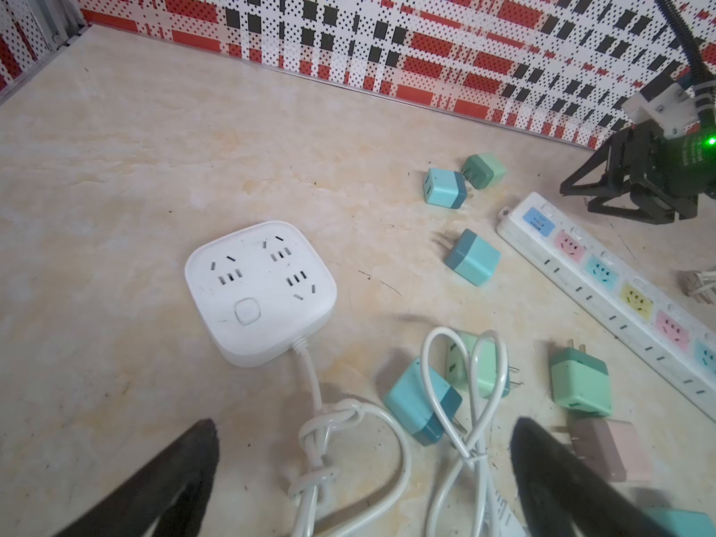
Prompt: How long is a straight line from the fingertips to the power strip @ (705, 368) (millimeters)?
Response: 398 millimeters

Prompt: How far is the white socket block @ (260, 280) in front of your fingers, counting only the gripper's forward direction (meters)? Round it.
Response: 0.14 meters

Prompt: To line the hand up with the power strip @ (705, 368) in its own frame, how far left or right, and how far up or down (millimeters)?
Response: right 341 millimeters, then down 132 millimeters

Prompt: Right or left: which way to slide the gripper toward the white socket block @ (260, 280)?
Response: left

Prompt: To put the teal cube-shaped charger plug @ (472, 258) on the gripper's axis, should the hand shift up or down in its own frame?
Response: down

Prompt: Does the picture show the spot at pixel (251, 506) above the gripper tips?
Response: no

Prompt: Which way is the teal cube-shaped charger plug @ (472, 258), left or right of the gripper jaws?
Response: right

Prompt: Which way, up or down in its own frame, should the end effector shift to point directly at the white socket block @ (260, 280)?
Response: down

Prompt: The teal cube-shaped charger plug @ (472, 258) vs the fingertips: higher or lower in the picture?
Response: higher

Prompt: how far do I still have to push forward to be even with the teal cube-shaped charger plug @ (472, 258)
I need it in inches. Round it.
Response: 8 inches

